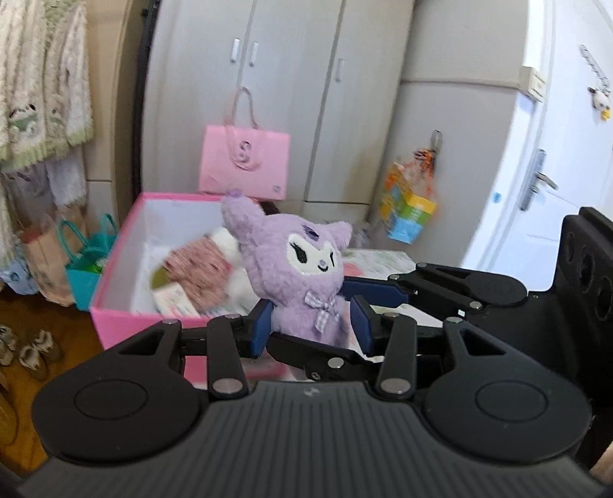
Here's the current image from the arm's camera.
[INFO] camera range to the point at (400, 64): 1.073 metres
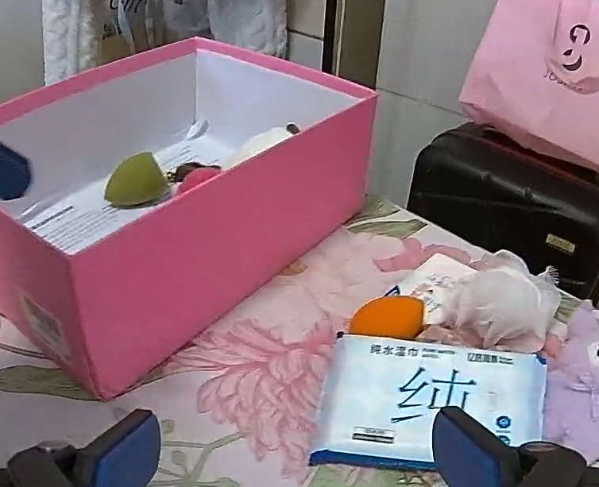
[INFO] camera range to the point at (352, 448): 0.296 metres
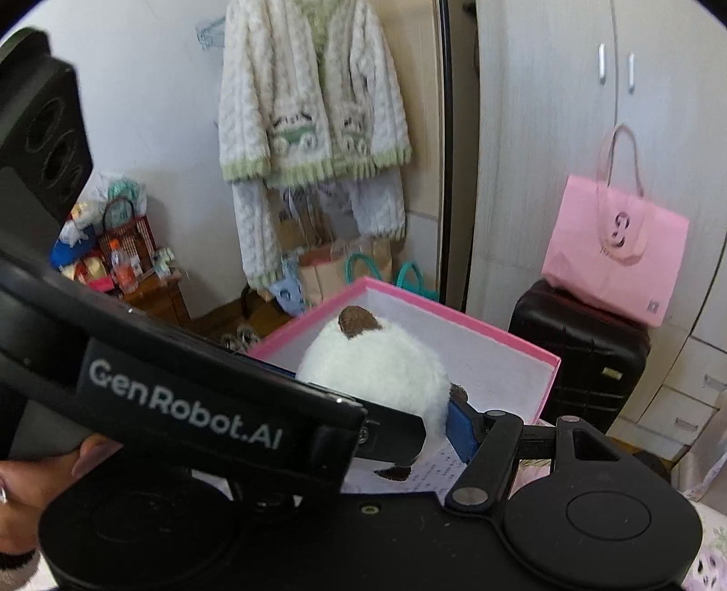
[INFO] camera range to the point at (654, 393): 0.730 metres
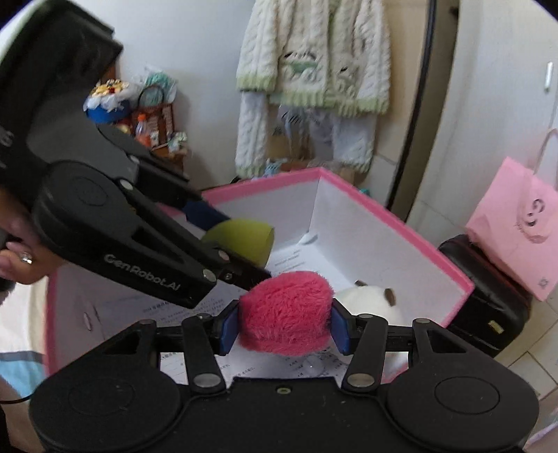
[INFO] camera range to the point at (292, 344): 0.125 metres
